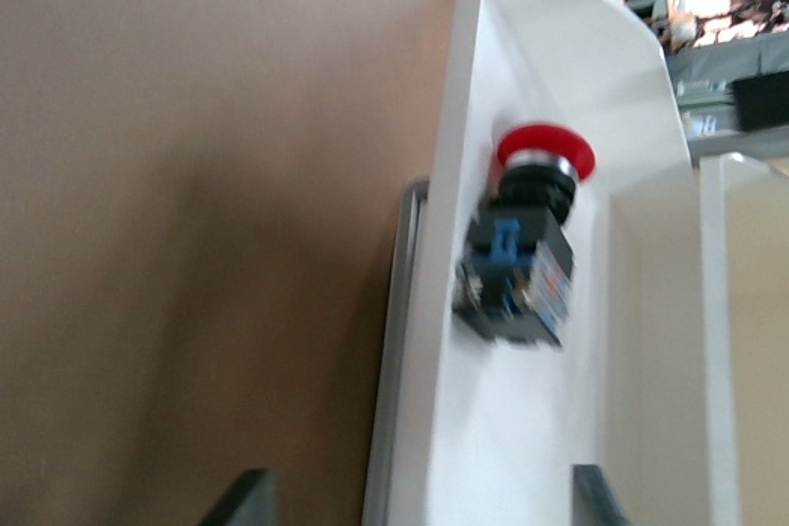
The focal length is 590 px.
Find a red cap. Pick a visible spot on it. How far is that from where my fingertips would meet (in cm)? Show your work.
Where the fingertips would meet: pixel (425, 486), depth ≈ 16.4 cm
Red cap: pixel (556, 139), depth ≈ 23.3 cm
Forward = object depth - fingertip depth = 23.3 - 16.4 = 6.9 cm
Right of the fingertips ≈ 4.8 cm
Down from the fingertips ≈ -11.3 cm
Straight-line distance = √(forward² + right² + down²) = √(6.9² + 4.8² + (-11.3)²) = 14.1 cm
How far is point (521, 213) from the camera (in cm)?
20.9
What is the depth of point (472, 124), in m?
0.205
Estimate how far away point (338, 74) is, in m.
0.376
